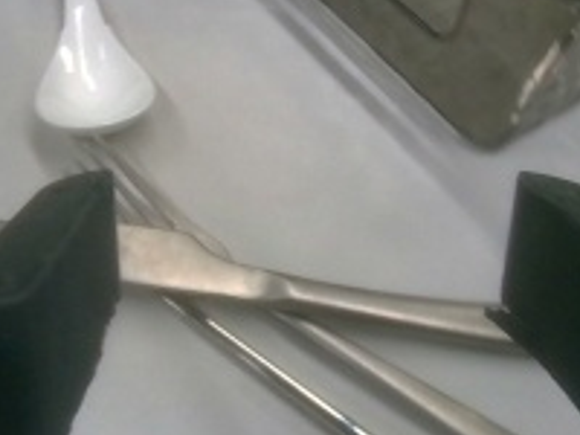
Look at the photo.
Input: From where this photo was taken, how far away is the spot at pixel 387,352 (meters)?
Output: It's 0.202 meters away.
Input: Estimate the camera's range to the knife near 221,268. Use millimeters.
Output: Approximately 194 millimeters.
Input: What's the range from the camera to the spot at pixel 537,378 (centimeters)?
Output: That's 20.3 centimeters.
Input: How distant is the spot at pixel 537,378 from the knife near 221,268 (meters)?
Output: approx 0.104 meters
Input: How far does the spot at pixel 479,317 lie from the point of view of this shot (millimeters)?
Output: 206 millimeters or so.
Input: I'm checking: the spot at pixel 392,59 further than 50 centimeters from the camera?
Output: No.
